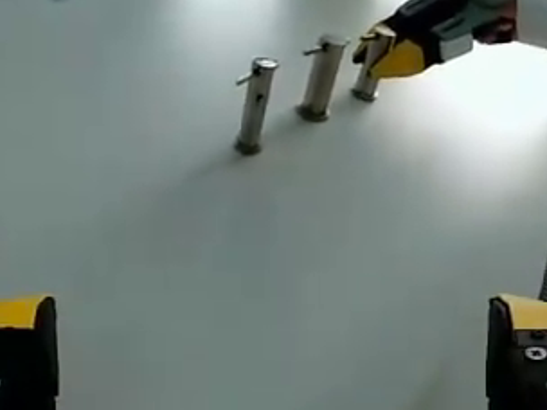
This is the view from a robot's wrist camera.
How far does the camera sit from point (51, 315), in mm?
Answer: 98mm.
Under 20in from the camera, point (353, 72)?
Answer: Yes.
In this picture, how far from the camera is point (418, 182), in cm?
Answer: The depth is 26.1cm.
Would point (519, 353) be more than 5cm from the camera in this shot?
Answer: Yes.
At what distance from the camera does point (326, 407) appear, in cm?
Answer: It's about 14.6cm away.
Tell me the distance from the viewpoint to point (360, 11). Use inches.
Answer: That's 21.3in.
